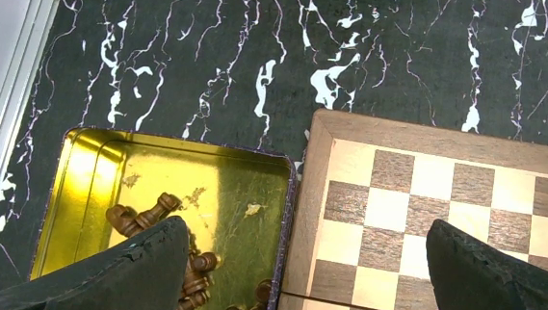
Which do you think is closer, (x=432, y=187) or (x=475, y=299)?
(x=475, y=299)

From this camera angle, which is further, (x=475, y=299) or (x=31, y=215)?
(x=31, y=215)

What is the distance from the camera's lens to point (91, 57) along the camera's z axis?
0.392 metres

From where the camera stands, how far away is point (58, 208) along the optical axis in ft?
1.061

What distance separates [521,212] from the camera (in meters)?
0.290

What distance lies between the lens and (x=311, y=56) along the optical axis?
0.366 meters

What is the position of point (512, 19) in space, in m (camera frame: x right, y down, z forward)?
(0.208, -0.118, 0.350)

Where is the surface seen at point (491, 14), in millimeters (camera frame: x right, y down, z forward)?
(191, -123, 353)

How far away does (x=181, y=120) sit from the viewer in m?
0.367

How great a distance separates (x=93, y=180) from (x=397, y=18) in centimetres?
29.2

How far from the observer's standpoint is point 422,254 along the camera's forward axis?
0.961 feet

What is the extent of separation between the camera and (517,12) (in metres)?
0.351

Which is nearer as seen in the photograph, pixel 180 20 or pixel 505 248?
pixel 505 248

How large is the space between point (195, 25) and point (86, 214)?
0.187 meters

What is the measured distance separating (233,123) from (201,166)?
4.5cm

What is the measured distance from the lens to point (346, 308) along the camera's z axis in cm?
29.1

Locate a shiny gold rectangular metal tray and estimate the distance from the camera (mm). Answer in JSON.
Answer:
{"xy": [229, 174], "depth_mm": 348}

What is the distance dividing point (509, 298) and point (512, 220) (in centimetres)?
24.6
